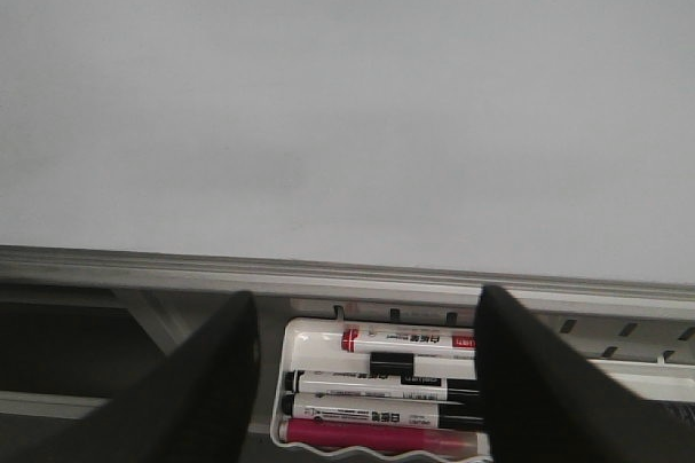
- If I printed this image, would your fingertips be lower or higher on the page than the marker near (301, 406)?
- higher
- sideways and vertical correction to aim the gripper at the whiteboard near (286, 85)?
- left by 4 centimeters, up by 2 centimeters
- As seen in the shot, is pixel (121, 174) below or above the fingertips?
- above
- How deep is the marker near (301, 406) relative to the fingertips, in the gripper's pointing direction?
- approx. 21 centimeters
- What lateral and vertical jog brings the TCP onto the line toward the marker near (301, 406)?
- left by 4 centimeters, down by 21 centimeters
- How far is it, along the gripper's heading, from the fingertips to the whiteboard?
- approx. 15 centimeters
